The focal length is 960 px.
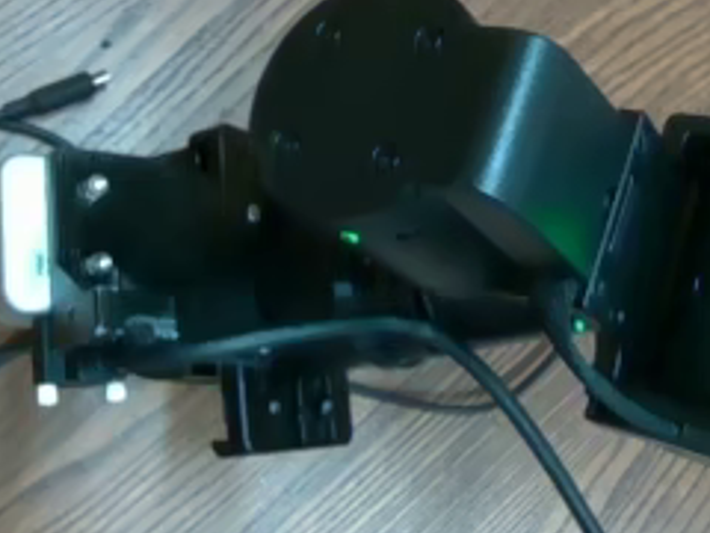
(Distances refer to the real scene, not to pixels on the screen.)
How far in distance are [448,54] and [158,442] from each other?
0.808 ft

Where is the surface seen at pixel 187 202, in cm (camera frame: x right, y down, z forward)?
(-4.8, -1.9, 28.9)

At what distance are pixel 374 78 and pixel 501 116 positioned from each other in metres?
0.032

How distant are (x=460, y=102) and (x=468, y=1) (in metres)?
0.272

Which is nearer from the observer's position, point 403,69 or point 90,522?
point 403,69

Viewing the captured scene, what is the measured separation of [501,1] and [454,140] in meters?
0.284

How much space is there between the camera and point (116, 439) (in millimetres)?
386

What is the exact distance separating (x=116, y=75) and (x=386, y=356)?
0.183 meters

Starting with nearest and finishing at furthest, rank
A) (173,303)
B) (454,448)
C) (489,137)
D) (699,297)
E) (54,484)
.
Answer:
(489,137) < (699,297) < (173,303) < (54,484) < (454,448)

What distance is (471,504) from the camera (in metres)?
0.425

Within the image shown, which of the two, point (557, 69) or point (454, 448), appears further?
point (454, 448)

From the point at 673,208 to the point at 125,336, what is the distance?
0.146 m

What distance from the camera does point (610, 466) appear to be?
445 mm

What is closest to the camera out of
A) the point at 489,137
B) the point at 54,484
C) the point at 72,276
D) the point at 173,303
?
the point at 489,137

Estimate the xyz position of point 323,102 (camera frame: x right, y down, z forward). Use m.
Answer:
(-0.006, -0.035, 0.206)

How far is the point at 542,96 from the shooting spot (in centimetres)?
18.7

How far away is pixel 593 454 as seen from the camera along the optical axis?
443mm

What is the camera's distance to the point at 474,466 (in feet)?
1.398

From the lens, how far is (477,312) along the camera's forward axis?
0.848 ft

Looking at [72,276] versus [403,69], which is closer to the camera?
[403,69]

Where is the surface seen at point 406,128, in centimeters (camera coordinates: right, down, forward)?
(1.1, -2.7, 19.2)

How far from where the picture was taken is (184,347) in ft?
0.914

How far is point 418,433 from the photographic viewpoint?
420 mm
